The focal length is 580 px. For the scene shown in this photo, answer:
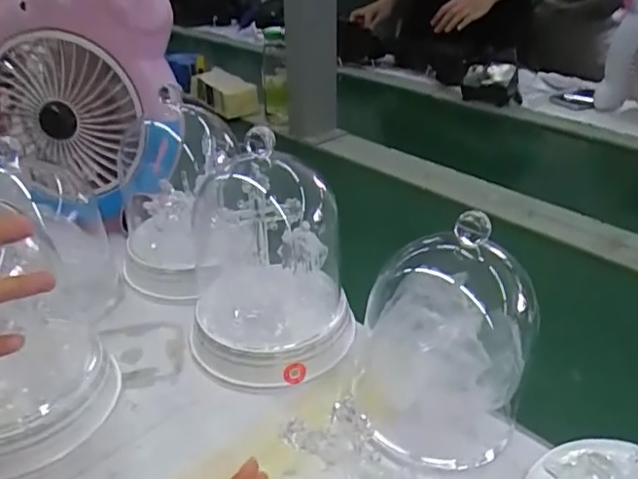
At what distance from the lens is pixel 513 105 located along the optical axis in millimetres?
1088

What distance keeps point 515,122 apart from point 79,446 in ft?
3.086

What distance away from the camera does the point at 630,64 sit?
104.9 centimetres

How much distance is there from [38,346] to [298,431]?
0.253m

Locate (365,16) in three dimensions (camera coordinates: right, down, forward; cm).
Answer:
(11.5, -55.4, 144.2)

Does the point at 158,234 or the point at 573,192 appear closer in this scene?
the point at 158,234

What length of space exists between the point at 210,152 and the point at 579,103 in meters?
0.820

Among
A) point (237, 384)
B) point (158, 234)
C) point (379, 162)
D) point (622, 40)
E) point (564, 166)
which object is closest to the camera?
point (237, 384)

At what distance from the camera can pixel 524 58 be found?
1392mm

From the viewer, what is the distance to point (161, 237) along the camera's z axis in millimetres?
628

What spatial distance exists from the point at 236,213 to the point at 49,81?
348 mm

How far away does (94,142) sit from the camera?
0.694 metres

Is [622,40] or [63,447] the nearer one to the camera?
[63,447]

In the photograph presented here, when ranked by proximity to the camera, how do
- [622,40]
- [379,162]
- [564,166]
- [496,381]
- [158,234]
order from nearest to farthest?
[496,381] < [158,234] < [379,162] < [622,40] < [564,166]

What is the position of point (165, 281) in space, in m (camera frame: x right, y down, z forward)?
(-0.158, 0.044, 0.605)

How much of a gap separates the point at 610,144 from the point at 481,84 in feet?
0.822

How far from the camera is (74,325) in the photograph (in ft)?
1.740

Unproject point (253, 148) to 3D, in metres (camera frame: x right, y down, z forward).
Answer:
(-0.051, -0.071, 0.458)

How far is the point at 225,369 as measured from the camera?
50.4cm

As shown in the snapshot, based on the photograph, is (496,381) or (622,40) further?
(622,40)

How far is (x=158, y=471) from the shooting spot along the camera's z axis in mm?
430

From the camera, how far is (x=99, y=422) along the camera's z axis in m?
0.467

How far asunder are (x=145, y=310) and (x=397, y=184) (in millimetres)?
412
